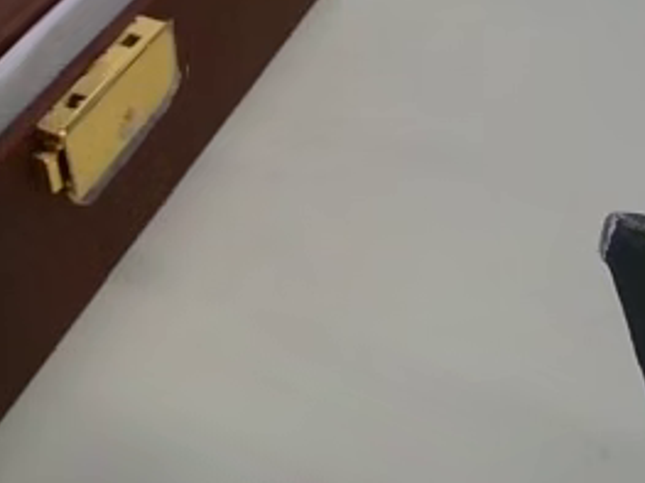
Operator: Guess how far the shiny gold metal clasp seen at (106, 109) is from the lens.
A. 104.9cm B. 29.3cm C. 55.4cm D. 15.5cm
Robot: D. 15.5cm
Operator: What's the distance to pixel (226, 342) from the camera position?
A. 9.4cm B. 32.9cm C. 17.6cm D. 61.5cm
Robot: C. 17.6cm
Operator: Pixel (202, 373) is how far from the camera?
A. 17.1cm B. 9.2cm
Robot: A. 17.1cm
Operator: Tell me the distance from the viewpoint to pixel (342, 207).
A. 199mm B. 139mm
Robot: A. 199mm
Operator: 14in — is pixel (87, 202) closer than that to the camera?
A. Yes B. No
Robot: A. Yes
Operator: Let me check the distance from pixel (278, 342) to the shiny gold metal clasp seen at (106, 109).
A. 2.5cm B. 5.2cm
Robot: B. 5.2cm
